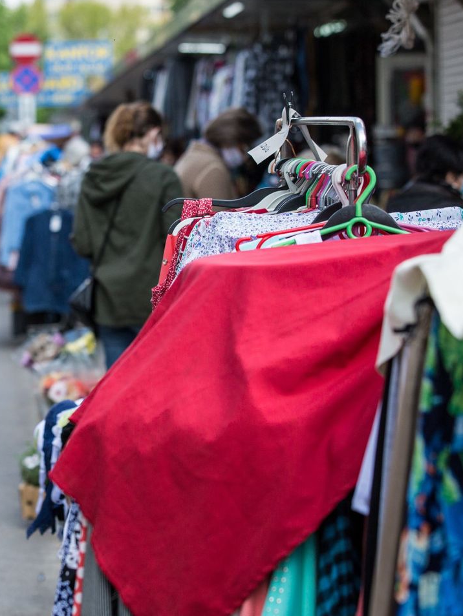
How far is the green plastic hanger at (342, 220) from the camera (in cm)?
328.3
